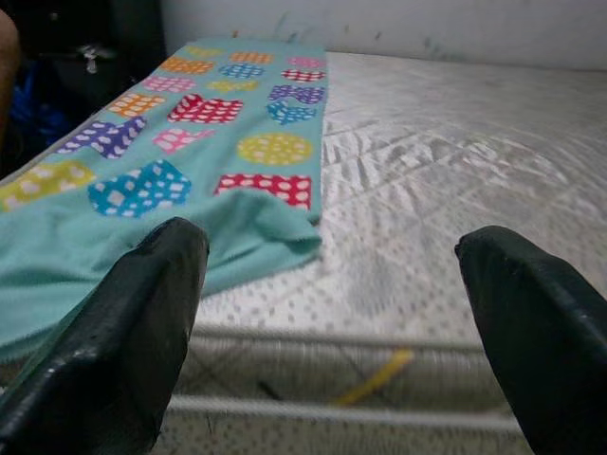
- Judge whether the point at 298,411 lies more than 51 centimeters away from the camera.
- nope
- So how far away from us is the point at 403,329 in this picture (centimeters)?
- 37.2 centimeters
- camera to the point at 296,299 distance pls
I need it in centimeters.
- 39.6 centimeters
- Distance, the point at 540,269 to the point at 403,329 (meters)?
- 0.319 meters
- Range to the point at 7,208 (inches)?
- 18.6 inches
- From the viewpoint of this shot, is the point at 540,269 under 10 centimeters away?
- yep
